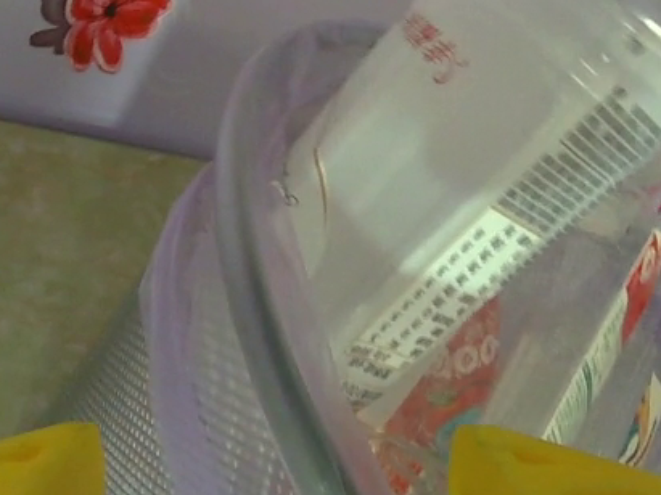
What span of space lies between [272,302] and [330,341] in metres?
0.030

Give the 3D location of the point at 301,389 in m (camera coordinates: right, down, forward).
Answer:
(-0.006, 0.027, 0.120)

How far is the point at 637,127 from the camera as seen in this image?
13.4 cm

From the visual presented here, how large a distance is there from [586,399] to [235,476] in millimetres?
128

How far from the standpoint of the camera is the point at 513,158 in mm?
133

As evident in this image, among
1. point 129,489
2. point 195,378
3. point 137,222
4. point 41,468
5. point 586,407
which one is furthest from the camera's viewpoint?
point 137,222

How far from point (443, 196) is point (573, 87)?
1.31 inches

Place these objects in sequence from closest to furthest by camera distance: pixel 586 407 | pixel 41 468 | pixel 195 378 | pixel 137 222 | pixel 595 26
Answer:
pixel 41 468 < pixel 595 26 < pixel 195 378 < pixel 586 407 < pixel 137 222

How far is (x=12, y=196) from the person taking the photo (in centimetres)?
42.7

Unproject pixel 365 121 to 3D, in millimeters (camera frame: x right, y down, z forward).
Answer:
(8, -29, 145)

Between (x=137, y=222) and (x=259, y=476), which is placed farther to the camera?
(x=137, y=222)

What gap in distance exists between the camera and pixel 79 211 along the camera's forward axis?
45.8cm

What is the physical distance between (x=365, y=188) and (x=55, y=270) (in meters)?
0.336

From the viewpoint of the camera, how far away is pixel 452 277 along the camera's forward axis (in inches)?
5.89

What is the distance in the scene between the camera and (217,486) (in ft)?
0.494

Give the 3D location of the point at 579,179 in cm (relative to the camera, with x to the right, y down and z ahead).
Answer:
(5.3, -1.5, 14.1)

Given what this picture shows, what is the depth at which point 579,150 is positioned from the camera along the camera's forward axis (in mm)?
135

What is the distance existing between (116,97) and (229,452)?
0.423m

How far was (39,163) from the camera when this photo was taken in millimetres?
458

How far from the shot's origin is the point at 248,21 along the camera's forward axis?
489mm

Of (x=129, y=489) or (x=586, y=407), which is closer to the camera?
(x=129, y=489)

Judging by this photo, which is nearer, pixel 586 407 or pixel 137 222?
pixel 586 407

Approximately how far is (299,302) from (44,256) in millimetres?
341
